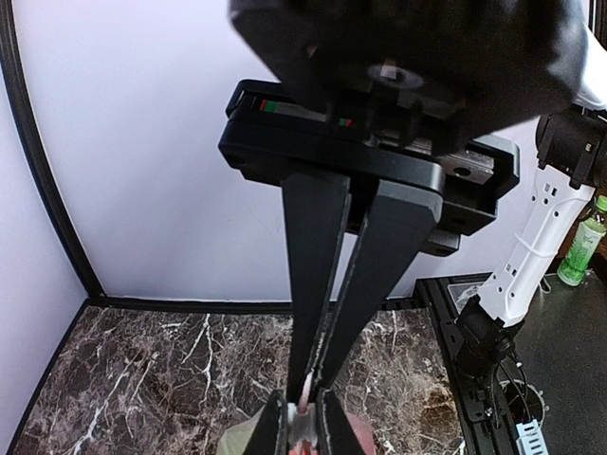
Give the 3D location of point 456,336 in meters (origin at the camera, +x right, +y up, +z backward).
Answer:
(0.273, -0.184, -0.486)

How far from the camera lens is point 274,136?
93 millimetres

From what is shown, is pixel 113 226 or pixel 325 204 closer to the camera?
pixel 325 204

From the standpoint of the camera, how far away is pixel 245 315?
0.58 m

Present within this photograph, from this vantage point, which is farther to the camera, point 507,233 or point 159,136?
point 507,233

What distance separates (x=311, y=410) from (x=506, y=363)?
0.51m

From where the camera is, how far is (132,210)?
55.7 cm

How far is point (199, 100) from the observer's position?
0.45 m

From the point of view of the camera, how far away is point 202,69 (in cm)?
42.4

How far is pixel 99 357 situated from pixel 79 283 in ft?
0.71

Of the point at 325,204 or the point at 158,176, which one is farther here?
the point at 158,176

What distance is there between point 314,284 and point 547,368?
56.9 centimetres

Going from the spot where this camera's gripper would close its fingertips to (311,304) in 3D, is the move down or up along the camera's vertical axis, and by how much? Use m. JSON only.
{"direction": "up", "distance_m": 0.031}

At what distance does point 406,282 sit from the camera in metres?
0.63

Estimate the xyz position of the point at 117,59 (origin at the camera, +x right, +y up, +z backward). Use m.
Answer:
(-0.278, 0.264, -0.407)

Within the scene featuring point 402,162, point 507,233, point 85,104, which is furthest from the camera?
point 507,233

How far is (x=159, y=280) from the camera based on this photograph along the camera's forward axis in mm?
648

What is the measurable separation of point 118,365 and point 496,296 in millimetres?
595

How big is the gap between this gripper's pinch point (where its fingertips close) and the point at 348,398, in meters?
0.40

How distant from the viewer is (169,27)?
0.39 m

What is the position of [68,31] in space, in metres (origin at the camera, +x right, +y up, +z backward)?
(-0.370, 0.322, -0.373)

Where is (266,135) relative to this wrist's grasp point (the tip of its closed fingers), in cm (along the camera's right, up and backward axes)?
(-1.1, 8.2, -0.1)

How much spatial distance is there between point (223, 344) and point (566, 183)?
1.783ft

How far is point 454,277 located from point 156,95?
0.65 meters

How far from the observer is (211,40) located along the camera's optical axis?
400 mm

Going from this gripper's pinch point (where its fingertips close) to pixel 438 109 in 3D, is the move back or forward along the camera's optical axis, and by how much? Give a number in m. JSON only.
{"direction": "back", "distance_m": 0.048}

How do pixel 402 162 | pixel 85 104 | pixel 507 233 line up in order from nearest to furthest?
pixel 402 162, pixel 85 104, pixel 507 233
